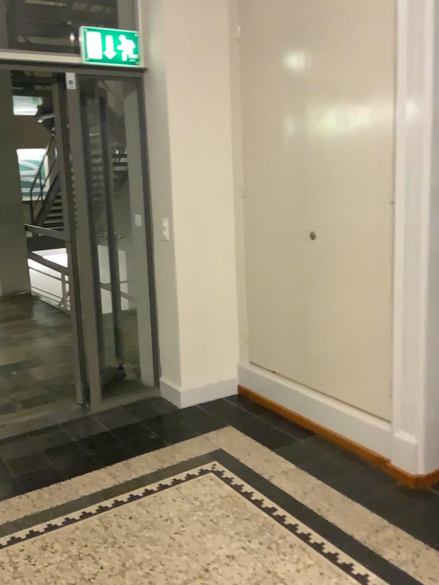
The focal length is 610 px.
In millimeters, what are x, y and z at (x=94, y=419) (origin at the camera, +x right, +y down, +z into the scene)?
(-766, 779, 3758)

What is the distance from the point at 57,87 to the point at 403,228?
2259 millimetres

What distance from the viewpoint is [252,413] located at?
3.78 m

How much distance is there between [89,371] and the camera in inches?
154

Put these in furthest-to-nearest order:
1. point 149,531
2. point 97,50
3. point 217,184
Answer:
point 217,184 → point 97,50 → point 149,531

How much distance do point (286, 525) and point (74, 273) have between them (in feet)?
7.21

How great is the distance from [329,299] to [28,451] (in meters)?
1.84

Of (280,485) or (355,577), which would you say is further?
(280,485)

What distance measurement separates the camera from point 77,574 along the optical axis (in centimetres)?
237

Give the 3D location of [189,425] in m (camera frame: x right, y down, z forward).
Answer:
(-0.18, 0.79, 3.65)

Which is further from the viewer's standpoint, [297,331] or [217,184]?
[217,184]

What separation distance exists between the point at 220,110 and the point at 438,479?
7.94ft

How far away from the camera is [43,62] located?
338 cm

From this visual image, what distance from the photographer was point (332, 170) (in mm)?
3131

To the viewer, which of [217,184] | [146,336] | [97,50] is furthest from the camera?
[146,336]

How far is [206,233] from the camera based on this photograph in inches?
151

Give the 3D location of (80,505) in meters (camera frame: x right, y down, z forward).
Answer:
(-0.64, 0.97, 2.82)

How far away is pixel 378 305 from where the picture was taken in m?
3.03

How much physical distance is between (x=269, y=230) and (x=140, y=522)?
1.80 metres

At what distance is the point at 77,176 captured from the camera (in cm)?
382

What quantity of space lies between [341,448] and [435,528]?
2.43 feet

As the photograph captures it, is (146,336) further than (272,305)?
Yes

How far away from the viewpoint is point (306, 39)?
123 inches
